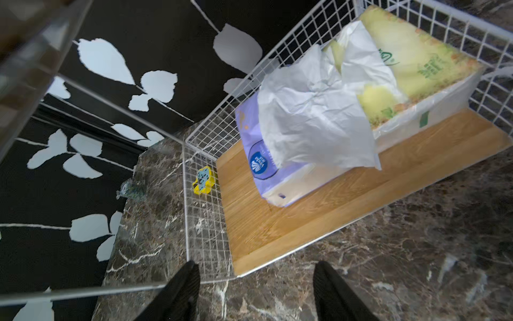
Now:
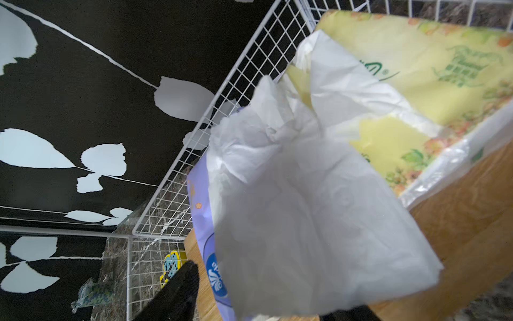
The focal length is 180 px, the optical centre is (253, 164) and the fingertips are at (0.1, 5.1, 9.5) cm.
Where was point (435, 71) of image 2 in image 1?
[418, 66]
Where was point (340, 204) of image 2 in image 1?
[341, 126]
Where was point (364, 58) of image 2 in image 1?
[382, 48]
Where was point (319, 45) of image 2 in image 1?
[356, 31]
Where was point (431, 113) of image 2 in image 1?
[405, 89]
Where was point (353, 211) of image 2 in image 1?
[347, 130]
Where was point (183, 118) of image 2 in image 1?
[230, 64]
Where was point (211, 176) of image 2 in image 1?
[261, 107]
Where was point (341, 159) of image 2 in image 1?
[350, 105]
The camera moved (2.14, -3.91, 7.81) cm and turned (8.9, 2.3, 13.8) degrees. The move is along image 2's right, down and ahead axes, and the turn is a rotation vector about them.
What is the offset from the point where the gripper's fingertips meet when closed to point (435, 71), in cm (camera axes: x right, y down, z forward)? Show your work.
Match in image 1: (418, 66)
Lens distortion: small, but non-square pixels can throw off triangulation
Depth by eye ≈ 8.6 cm
Right of the camera ≈ 8.7 cm
Down from the camera ≈ -4.2 cm
Offset = (right, down, depth) - fingertips = (8.7, -4.2, 8.6) - (0.1, 5.1, 9.5) = (8.6, -9.3, -0.9) cm
Between the fingers? no
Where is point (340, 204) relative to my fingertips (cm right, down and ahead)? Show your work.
Match in image 1: (341, 126)
Lens distortion: small, but non-square pixels can throw off triangulation
Depth by eye ≈ 8.0 cm
Right of the camera ≈ 3.9 cm
Down from the camera ≈ 1.6 cm
Offset = (right, down, depth) - fingertips = (3.9, 1.6, 8.0) - (0.1, 5.1, 9.5) = (3.8, -3.5, -1.5) cm
Between the fingers? no
